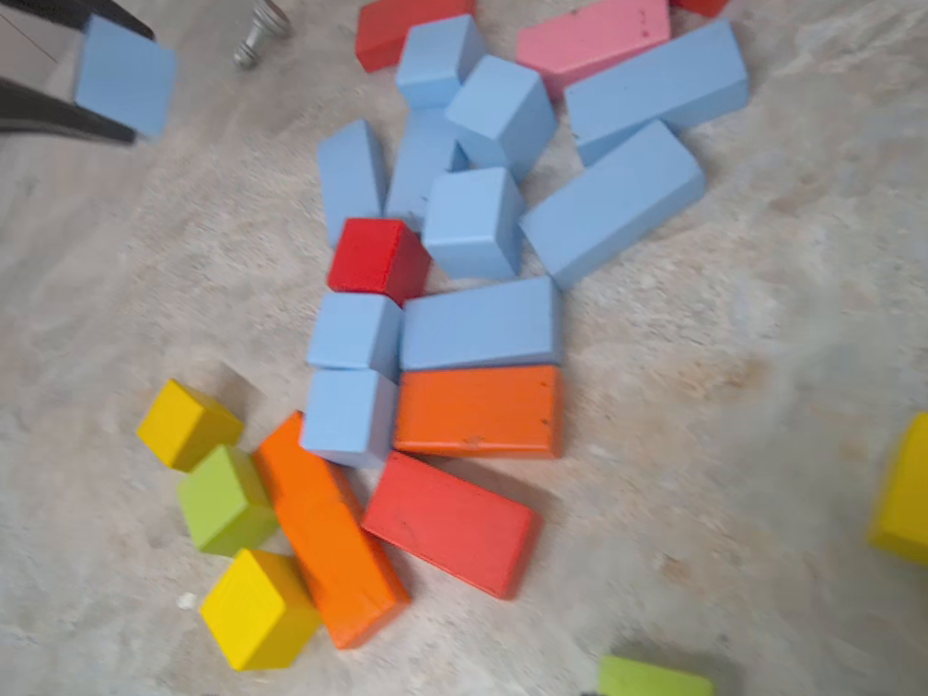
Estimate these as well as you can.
Guess the length of the orange block at 471,411. No need to be exact.
64 mm
How far should the jaws open to grab the orange block at 471,411? No need to be exact.
31 mm
At what distance from the camera does the green brick at 226,507 appear? No need to be exact.
251 mm
